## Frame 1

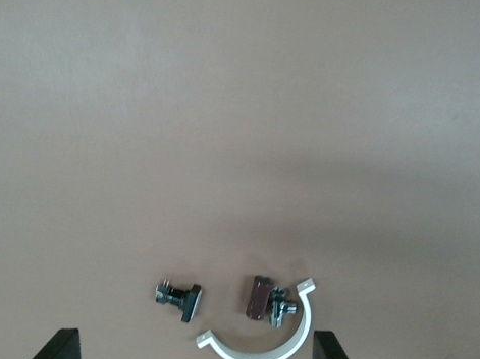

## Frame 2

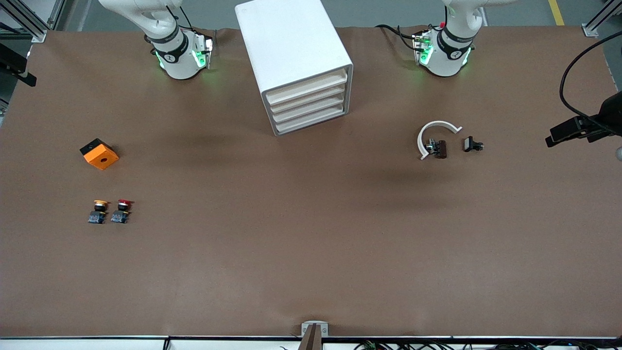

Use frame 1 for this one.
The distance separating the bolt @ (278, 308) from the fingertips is 18in.
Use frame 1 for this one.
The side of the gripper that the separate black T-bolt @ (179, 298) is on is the left.
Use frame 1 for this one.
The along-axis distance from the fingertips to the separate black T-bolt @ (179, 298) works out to 16in.
